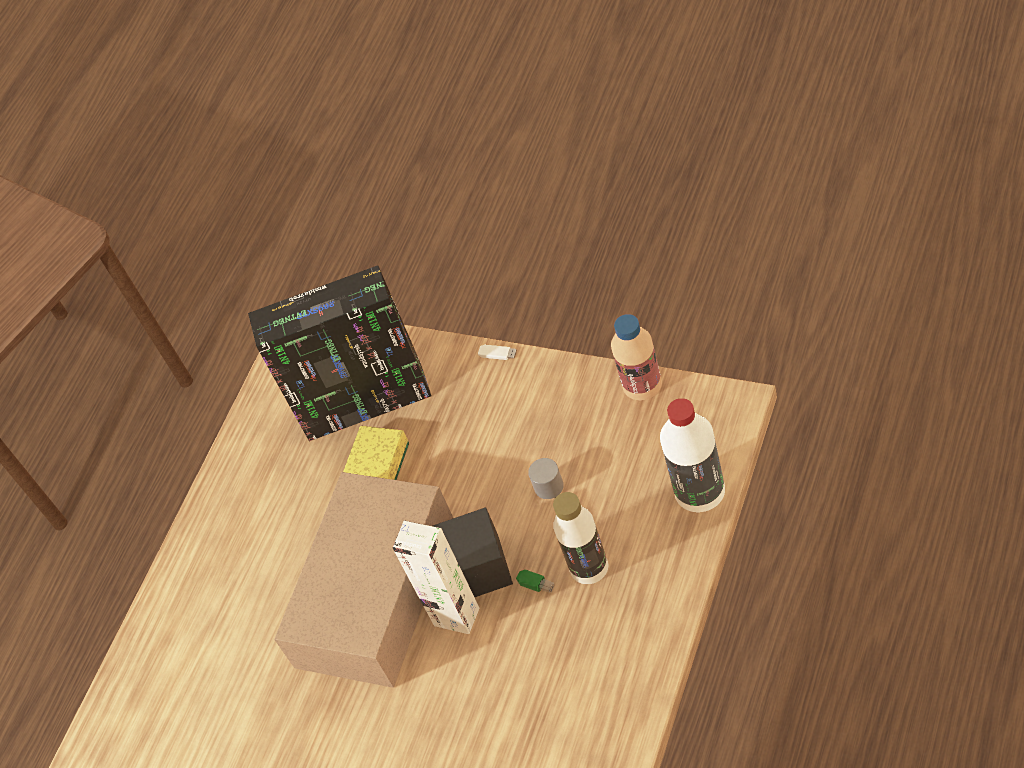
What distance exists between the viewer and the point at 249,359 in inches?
138.37

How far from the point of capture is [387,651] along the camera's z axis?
1.990 metres

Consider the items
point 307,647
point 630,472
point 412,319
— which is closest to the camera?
point 307,647

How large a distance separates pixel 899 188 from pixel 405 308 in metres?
1.010

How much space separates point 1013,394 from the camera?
121.53 inches

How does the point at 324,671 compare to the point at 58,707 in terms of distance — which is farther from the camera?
the point at 58,707

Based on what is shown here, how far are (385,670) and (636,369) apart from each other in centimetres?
47.8

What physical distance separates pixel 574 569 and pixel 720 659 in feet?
3.153

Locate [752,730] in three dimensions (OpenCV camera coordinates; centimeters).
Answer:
(39.2, 56.5, 282.6)

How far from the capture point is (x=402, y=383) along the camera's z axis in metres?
2.220

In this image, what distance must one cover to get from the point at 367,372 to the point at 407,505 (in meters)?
0.203

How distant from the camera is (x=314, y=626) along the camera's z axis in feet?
6.569

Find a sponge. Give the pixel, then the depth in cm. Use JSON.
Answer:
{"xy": [377, 452], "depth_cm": 218.7}

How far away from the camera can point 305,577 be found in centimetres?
204.4

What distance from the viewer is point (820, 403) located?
3.162 m

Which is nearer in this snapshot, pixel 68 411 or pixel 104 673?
pixel 104 673

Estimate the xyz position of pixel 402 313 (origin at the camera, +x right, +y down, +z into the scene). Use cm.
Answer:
(-22.1, -14.2, 349.9)

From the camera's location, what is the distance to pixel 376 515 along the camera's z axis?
2.073 m
